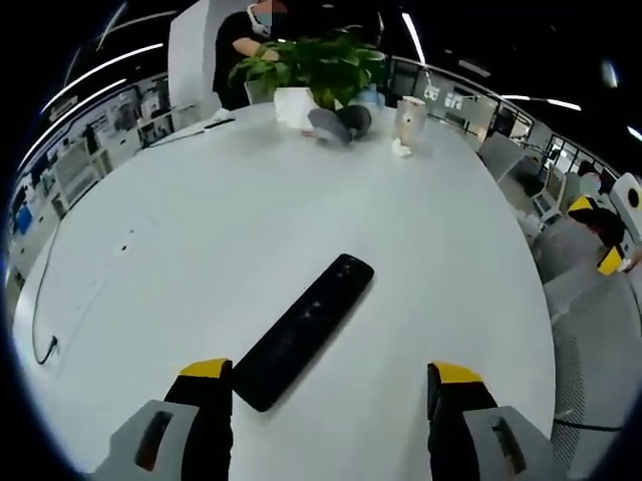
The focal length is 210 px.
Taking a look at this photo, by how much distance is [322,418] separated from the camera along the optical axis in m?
0.116

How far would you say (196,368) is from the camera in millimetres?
79

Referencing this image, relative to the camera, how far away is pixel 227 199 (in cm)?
26.1

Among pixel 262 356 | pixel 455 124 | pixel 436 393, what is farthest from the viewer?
pixel 455 124

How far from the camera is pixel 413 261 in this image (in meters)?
0.220

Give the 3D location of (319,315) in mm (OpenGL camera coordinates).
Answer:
(-11, -43, -159)

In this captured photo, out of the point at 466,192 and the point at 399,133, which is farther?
the point at 399,133

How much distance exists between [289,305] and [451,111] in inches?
253.32

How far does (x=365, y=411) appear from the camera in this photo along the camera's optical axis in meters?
0.122

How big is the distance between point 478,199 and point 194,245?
49.5 centimetres

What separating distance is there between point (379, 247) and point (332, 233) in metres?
0.054

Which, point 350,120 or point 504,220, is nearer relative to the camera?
point 504,220

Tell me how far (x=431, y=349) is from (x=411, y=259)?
101mm

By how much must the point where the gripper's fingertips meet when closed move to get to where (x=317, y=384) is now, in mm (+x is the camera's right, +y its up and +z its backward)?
(-9, -40, -9)

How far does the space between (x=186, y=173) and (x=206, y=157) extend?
7.2 cm

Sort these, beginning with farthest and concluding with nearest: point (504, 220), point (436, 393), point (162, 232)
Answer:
point (504, 220) > point (162, 232) > point (436, 393)

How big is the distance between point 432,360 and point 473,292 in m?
0.101

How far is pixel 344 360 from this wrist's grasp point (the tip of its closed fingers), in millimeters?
36

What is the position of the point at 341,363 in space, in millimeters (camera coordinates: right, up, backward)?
(6, -78, -145)

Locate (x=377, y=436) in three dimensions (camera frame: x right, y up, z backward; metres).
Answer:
(0.031, -0.125, -0.109)

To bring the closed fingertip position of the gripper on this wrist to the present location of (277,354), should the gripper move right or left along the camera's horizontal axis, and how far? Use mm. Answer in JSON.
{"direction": "left", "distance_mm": 37}

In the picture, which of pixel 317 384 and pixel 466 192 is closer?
pixel 317 384

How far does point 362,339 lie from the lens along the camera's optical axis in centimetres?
15.9

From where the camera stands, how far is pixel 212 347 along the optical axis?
13.9 centimetres

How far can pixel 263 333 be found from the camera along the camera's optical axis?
15.4 cm

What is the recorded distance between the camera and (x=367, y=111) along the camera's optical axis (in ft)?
1.442

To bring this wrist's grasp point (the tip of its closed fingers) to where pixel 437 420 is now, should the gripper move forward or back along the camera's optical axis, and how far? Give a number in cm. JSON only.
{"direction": "back", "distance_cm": 6.2}
